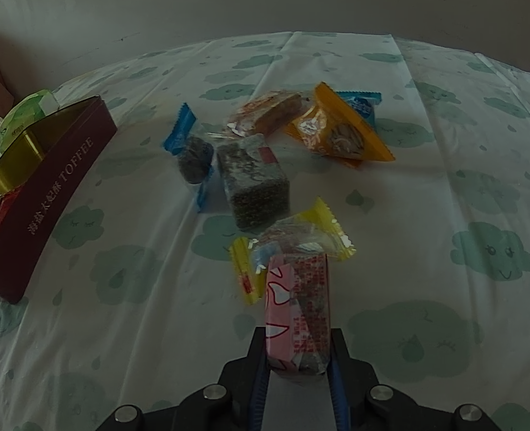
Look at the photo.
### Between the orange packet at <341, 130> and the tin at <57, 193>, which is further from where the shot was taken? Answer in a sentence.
Seen from the camera, of the tin at <57, 193> and the orange packet at <341, 130> the further one is the tin.

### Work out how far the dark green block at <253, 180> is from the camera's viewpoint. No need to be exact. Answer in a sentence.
The depth of the dark green block at <253, 180> is 17 centimeters.

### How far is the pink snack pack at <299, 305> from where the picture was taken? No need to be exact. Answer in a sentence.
The distance from the camera to the pink snack pack at <299, 305> comes out to 11 centimeters.

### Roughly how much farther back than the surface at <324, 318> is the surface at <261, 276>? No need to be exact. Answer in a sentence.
Taking the surface at <324, 318> as the reference, the surface at <261, 276> is farther away by 4 centimeters.

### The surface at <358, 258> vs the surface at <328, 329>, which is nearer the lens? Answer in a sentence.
Between the surface at <358, 258> and the surface at <328, 329>, the one closer to the camera is the surface at <328, 329>.

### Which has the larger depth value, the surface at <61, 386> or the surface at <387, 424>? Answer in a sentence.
Comparing how far the surface at <61, 386> and the surface at <387, 424> are from the camera, the farther is the surface at <61, 386>.

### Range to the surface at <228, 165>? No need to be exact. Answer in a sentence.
Measured from the camera, the surface at <228, 165> is 18 centimeters away.

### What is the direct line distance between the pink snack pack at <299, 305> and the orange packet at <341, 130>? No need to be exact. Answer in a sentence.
The Euclidean distance from the pink snack pack at <299, 305> to the orange packet at <341, 130> measures 13 centimeters.

